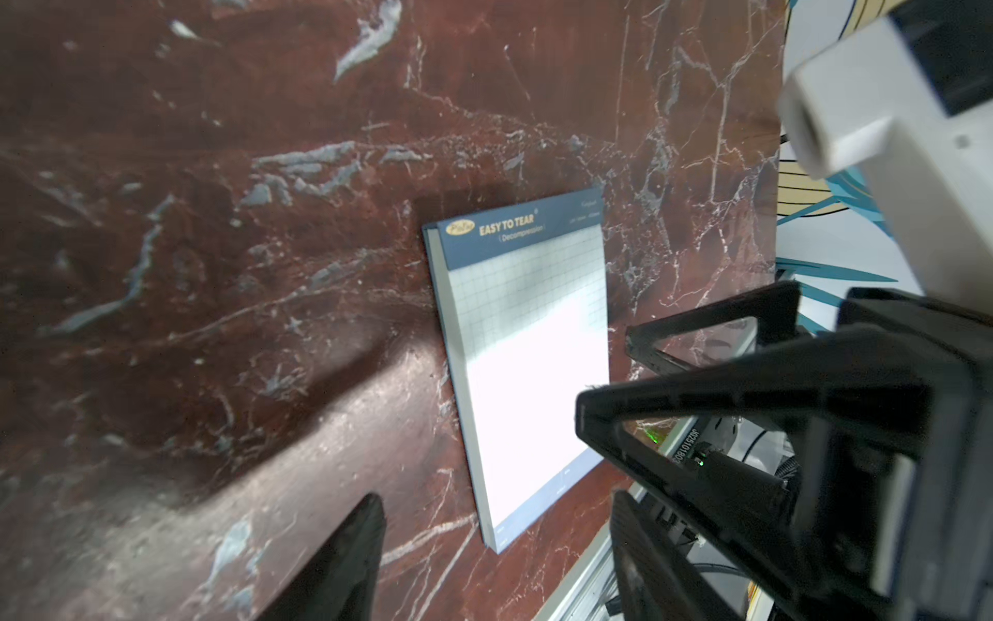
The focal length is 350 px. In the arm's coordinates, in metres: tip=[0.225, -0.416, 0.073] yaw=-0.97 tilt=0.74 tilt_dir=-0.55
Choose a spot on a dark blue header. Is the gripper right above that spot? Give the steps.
Dark blue header: at (481, 236)
Going straight down, the gripper lands at: (405, 424)
Gap right in the picture: about 0.028 m
Gap up in the picture: about 0.068 m
Picture right, in the arm's axes = (cos(yaw), sin(yaw)) = (cos(-0.97), sin(-0.97)) = (0.565, -0.825)
Picture up, in the arm's axes = (-sin(yaw), cos(yaw)) = (0.825, 0.565)
Move = gap right * picture right + gap up * picture up = 0.028 * (0.565, -0.825) + 0.068 * (0.825, 0.565) = (0.072, 0.015) m
New position = tip + move = (0.225, -0.416) + (0.072, 0.015) = (0.297, -0.401) m
Distance to move = sqrt(0.072^2 + 0.015^2) = 0.074 m
Lined up (within 0.02 m)? 0.074 >= 0.02, so no
